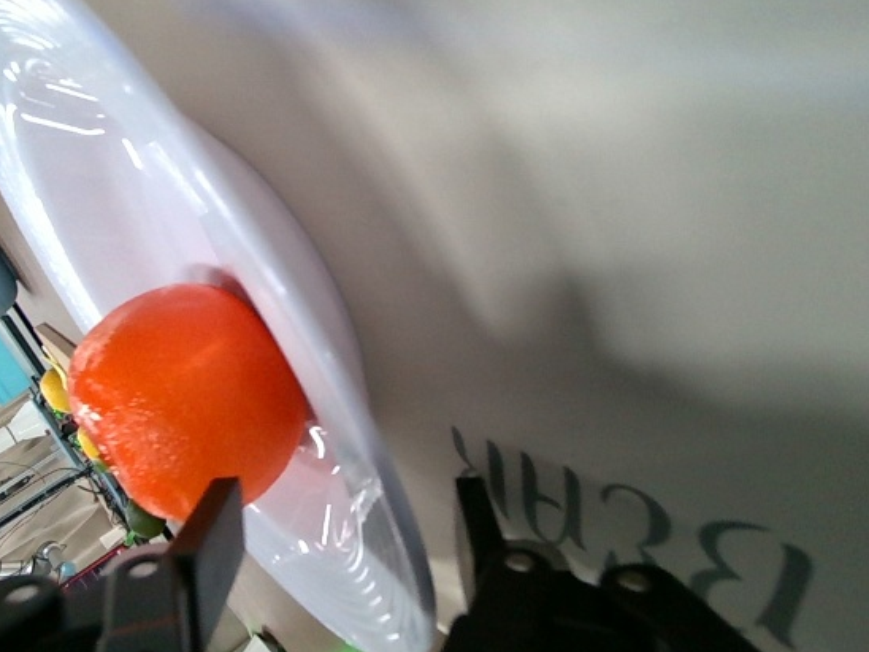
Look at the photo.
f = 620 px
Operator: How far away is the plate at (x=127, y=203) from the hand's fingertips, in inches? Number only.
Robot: 5.3
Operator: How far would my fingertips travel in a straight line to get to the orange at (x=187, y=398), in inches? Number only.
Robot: 2.1
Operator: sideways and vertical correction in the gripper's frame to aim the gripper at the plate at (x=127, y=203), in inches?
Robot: left 3.3 / up 3.1
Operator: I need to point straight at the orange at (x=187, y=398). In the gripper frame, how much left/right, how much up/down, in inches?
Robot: left 1.8 / up 1.0
